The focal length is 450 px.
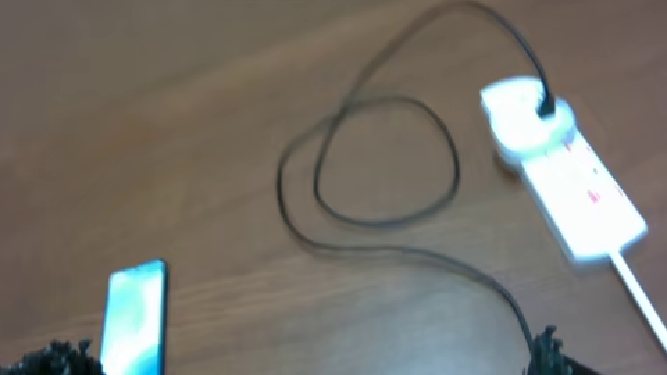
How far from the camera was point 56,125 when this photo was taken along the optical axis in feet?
2.420

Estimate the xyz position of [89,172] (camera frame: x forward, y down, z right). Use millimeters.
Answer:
(646, -22, -361)

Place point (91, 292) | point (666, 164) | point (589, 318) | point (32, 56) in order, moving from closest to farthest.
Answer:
point (589, 318)
point (666, 164)
point (91, 292)
point (32, 56)

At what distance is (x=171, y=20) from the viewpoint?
0.639m

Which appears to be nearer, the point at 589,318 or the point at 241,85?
the point at 589,318

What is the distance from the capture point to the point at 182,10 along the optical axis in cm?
63.2

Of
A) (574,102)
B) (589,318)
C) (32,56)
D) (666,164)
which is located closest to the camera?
(589,318)

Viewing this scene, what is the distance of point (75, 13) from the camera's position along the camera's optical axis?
1.992 feet

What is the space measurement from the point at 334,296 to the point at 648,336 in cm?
25.7

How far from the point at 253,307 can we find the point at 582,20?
0.501 meters

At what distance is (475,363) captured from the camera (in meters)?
0.375

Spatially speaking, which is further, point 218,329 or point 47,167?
point 47,167

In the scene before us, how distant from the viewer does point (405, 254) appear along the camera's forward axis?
445 millimetres

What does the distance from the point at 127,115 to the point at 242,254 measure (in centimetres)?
35.6

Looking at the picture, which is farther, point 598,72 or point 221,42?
point 221,42

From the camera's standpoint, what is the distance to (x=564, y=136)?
1.400ft

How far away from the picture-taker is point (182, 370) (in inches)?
17.21

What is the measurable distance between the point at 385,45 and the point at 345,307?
1.201ft

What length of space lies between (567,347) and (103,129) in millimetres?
677

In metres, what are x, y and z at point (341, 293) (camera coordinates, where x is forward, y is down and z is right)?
(0.439, 0.104, 0.007)

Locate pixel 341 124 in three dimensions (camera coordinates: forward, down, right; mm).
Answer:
(562, -78, 9)

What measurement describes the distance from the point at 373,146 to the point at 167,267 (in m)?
0.277

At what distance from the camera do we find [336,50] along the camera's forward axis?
0.643m
